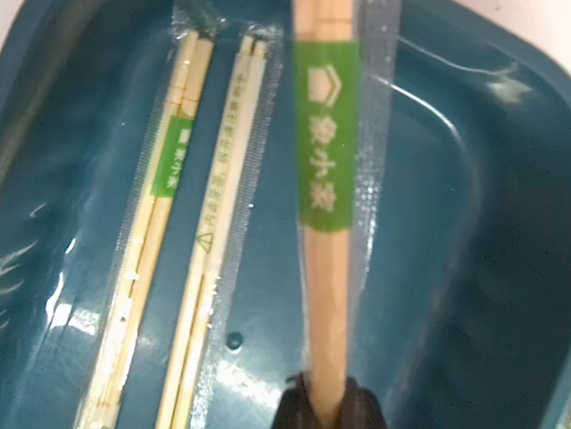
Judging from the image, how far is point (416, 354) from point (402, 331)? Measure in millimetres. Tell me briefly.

In the real scene, point (416, 354) and point (402, 331) are separated by 10 mm, point to point.

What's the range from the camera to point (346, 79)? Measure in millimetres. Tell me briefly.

The estimated depth of point (346, 79) from the camera is 74 mm.

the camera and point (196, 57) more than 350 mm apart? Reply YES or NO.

NO

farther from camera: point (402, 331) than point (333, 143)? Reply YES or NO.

YES

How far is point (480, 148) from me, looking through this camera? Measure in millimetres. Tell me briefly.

In camera coordinates, point (480, 148) has a depth of 188 mm.

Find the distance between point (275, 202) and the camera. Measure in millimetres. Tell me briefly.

The distance from the camera to point (275, 202) is 192 mm.

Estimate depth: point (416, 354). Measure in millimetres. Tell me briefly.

Point (416, 354) appears at a camera distance of 207 mm.

